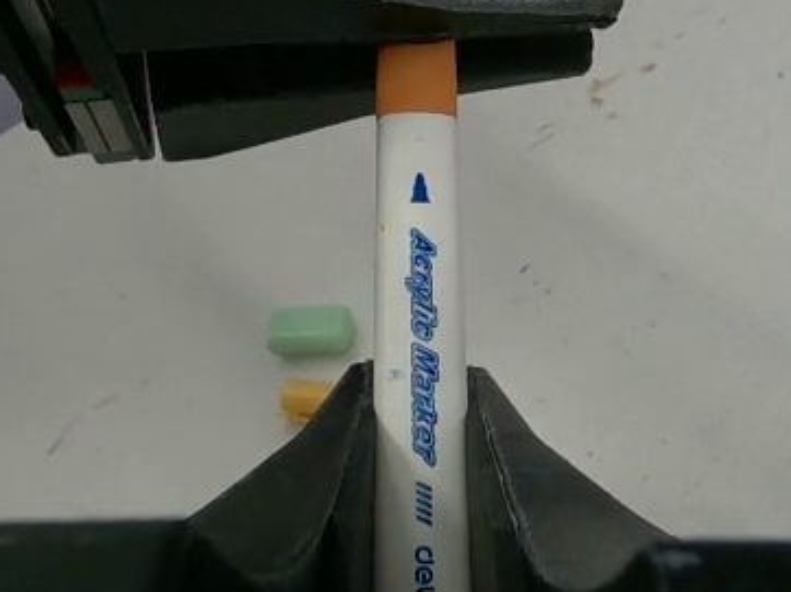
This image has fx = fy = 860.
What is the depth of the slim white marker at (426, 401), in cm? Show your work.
Actual span: about 1.2 cm
Edges: (374, 401), (466, 401)
Span in pixels = 466 - 374 = 92 px
Distance from the camera = focal length * actual span / span in pixels = 860 * 1.2 / 92 = 11.2 cm
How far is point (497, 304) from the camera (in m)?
0.42
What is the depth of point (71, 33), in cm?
11.6
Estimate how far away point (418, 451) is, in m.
0.11
